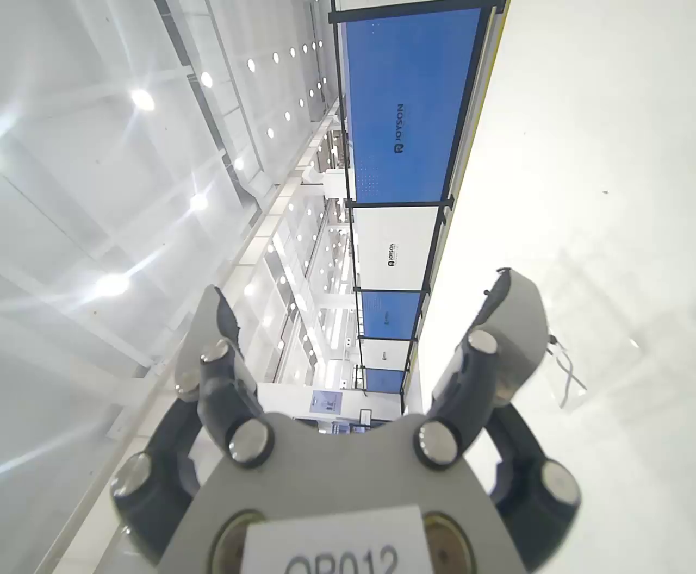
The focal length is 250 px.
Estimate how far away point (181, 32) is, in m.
3.066
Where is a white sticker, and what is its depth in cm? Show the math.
Location: (332, 544)
Edges: (244, 539), (426, 539)
Size in pixels = 426 - 244 = 182 px
True size ~ 3.3 cm
Distance = focal length * true size / size in pixels = 250 * 3.3 / 182 = 4.5 cm
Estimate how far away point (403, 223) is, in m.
2.663
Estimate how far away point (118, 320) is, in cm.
284.9
